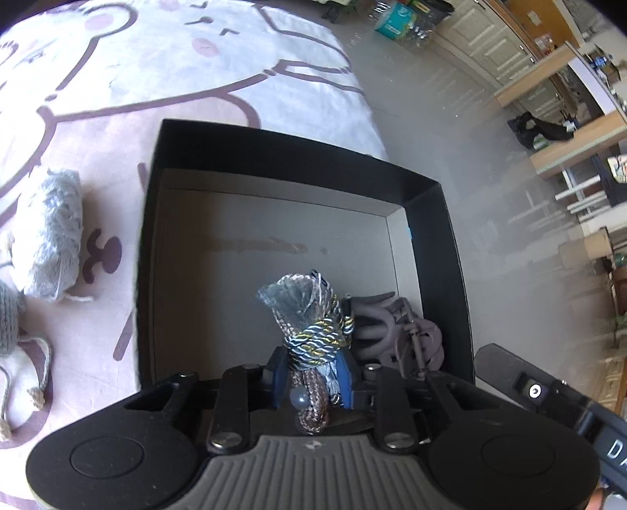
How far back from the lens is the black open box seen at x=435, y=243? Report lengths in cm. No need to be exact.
approx. 21 centimeters
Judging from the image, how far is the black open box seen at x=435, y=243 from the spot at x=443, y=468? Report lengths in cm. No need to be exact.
approx. 18 centimeters
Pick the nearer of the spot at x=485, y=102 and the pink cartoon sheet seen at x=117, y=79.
the pink cartoon sheet seen at x=117, y=79
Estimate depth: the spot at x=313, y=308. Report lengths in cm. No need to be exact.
approx. 15 centimeters
